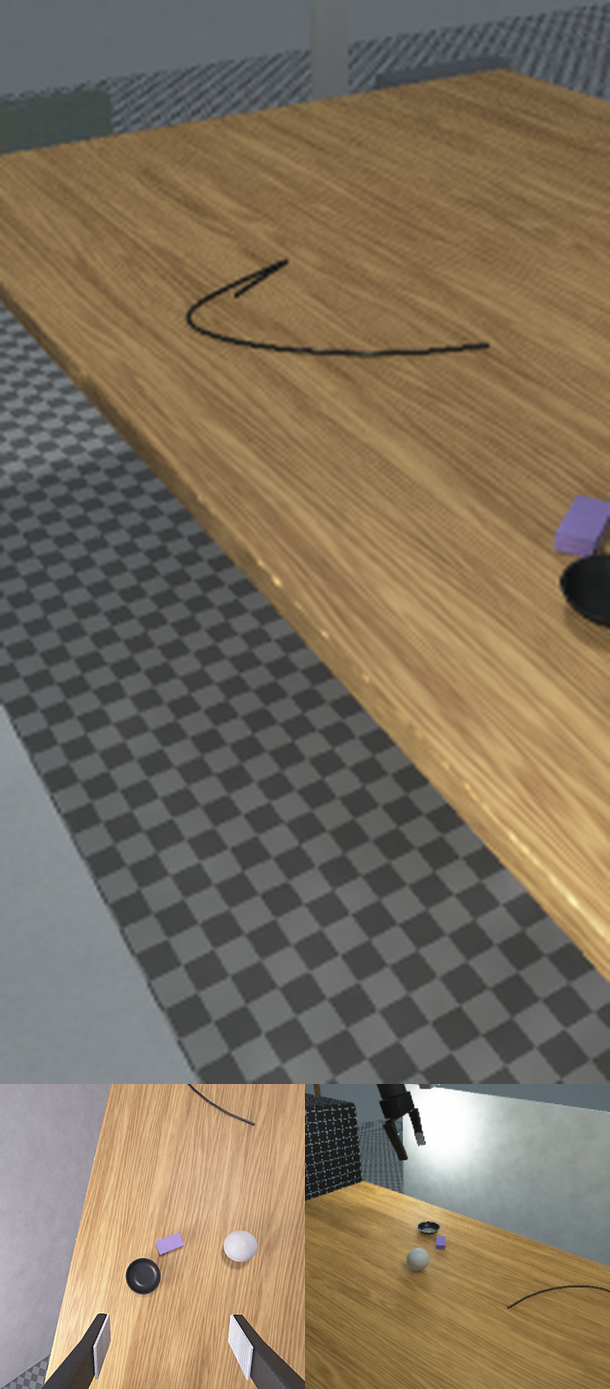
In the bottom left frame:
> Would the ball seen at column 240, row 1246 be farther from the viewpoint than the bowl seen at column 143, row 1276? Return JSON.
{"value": false}
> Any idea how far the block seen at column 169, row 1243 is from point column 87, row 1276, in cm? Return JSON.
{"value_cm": 21.1}
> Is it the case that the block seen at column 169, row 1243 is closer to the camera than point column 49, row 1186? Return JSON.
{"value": true}
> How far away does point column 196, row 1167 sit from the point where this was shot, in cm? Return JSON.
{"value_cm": 45.8}
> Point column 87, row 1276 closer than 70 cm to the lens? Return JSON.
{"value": true}
